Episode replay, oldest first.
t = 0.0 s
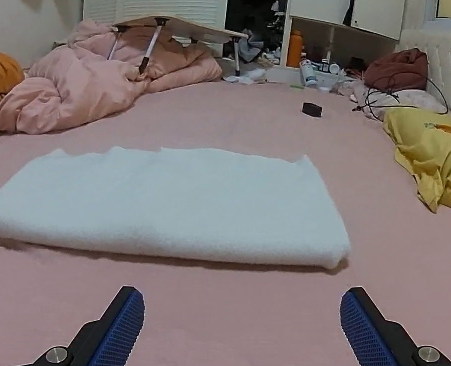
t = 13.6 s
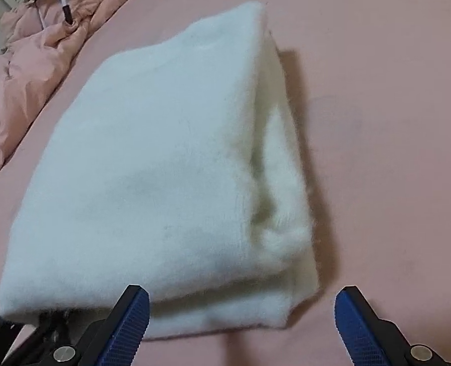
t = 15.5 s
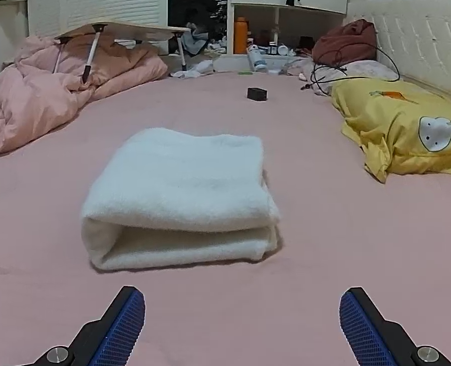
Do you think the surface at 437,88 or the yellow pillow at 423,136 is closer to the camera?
yellow pillow at 423,136

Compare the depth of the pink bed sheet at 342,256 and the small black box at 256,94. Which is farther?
small black box

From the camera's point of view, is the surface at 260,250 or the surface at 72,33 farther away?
surface at 72,33

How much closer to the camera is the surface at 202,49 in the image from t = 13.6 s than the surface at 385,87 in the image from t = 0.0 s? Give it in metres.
0.966

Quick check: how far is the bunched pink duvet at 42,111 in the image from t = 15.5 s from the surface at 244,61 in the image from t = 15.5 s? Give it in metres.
1.164

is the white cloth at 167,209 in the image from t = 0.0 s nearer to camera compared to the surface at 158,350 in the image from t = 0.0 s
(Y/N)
N

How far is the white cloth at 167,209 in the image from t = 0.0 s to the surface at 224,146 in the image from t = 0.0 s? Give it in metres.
0.309

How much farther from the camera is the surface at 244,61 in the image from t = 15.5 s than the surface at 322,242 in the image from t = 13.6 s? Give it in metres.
1.456

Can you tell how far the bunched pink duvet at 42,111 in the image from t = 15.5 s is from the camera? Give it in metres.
0.726

